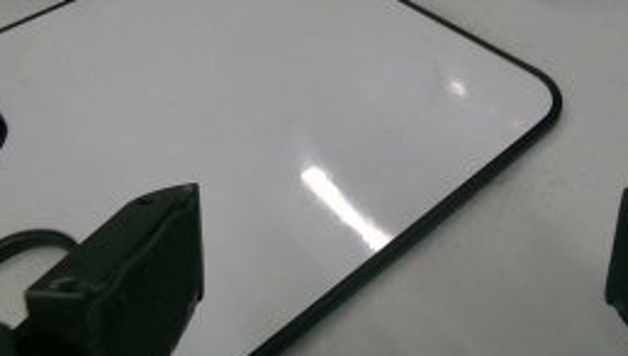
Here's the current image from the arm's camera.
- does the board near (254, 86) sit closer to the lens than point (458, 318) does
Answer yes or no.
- no
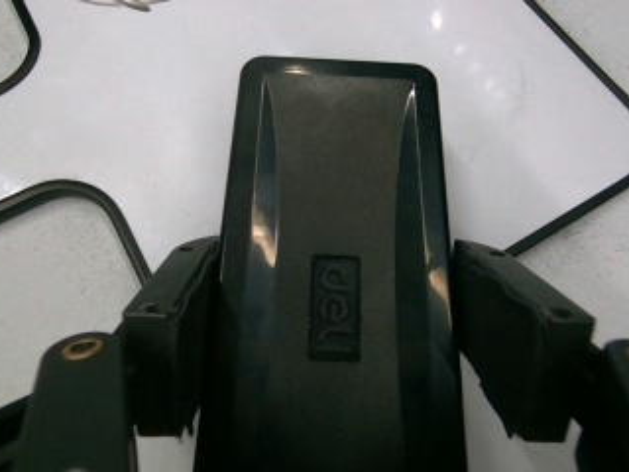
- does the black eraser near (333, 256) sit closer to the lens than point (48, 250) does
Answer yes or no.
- yes
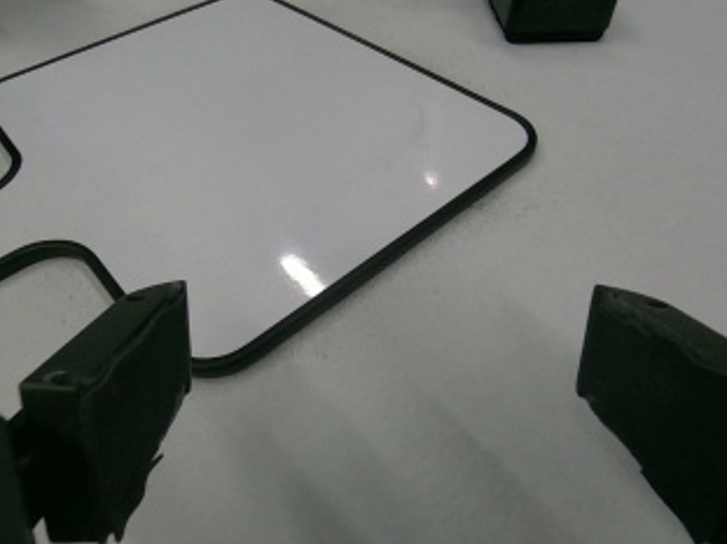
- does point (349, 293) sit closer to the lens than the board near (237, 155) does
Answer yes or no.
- yes
